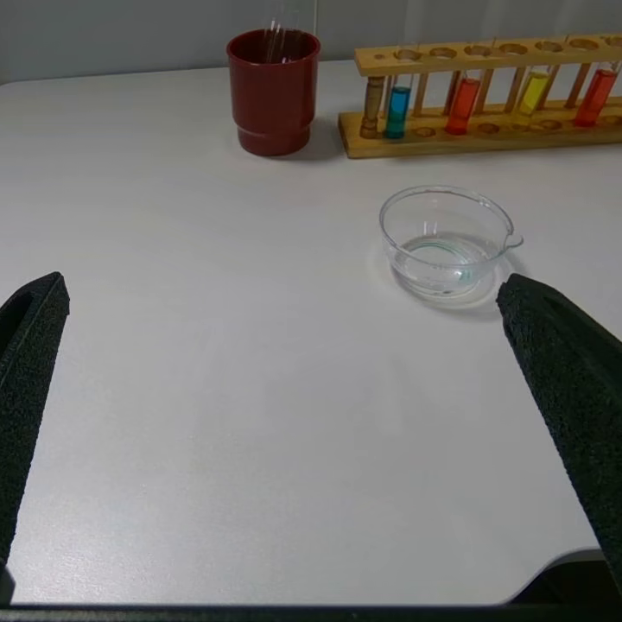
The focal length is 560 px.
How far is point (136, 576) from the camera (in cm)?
26.4
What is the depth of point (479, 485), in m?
0.29
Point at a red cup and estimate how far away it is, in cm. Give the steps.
Position in the image: (272, 85)
Edges: (231, 92), (314, 92)
Size in pixels = 314 - 231 = 83 px
Real size ≈ 7.4 cm
Distance = focal length × real size / size in pixels = 560 × 7.4 / 83 = 49.9 cm
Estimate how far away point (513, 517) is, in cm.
27.3
